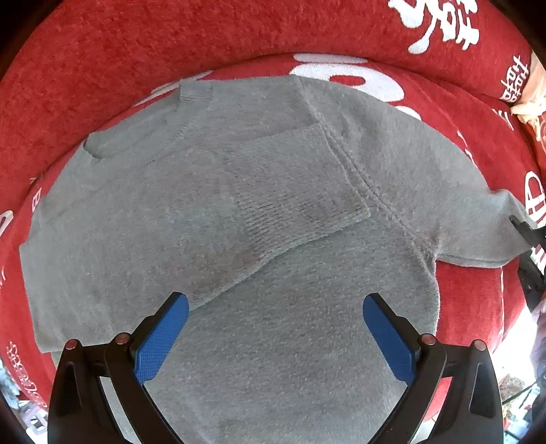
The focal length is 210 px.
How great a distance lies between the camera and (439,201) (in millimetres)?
191

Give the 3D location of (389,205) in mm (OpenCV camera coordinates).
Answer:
(119, -27, 193)

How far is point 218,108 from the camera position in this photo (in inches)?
9.57

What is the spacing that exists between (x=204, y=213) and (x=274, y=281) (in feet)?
0.300

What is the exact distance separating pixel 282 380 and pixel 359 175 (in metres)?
0.215

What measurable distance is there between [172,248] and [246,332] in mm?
104

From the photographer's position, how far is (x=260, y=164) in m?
0.208

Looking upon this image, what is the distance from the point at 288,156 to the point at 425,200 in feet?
0.532

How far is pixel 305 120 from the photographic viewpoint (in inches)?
9.10

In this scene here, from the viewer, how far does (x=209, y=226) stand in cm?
19.1

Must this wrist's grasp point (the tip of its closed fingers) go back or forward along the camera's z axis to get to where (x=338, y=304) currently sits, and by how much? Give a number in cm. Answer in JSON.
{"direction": "forward", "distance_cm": 3.9}

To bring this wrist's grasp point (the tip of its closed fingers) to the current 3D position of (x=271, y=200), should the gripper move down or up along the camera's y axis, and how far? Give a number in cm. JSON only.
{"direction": "up", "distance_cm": 6.3}

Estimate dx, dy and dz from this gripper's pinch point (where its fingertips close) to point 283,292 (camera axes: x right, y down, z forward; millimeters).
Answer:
(8, 17, 43)

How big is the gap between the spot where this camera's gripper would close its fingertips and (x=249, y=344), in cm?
7.4

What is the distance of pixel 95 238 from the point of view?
195 millimetres

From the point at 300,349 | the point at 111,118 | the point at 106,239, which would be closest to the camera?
the point at 300,349

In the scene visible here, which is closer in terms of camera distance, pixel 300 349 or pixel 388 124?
pixel 300 349

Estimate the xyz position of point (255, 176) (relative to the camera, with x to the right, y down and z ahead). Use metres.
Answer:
(-0.018, -0.055, 0.203)

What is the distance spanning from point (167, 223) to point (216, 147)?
10.1 centimetres

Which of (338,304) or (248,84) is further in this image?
(248,84)

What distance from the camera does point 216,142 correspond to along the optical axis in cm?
22.9

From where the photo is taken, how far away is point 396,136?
0.219 m

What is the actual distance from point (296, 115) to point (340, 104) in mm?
66

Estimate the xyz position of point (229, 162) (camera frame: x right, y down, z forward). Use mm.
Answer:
(-48, -73, 212)

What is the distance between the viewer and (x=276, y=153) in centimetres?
21.2

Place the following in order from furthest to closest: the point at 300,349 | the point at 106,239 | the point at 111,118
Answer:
the point at 111,118, the point at 106,239, the point at 300,349
